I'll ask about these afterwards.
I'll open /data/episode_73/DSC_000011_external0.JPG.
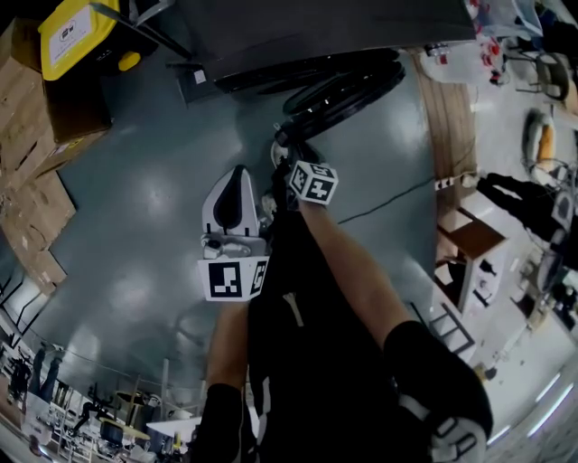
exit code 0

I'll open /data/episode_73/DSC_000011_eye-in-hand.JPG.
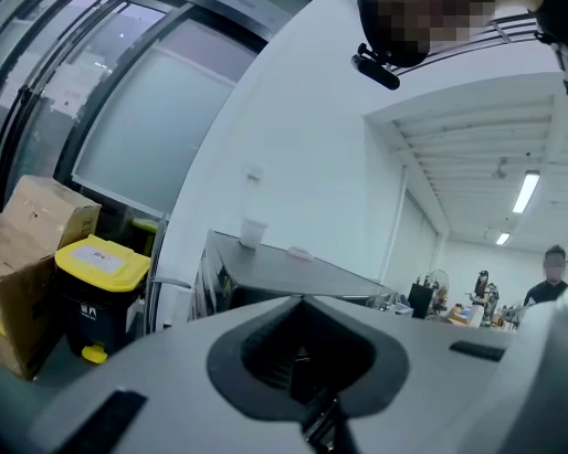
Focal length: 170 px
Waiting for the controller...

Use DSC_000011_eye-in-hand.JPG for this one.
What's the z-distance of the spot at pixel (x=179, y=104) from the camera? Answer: 955 millimeters
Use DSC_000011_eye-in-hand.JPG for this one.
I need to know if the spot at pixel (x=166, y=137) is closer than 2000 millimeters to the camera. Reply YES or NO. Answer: YES
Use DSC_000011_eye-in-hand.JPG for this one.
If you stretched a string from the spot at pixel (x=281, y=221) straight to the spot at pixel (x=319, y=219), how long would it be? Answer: 344 millimeters
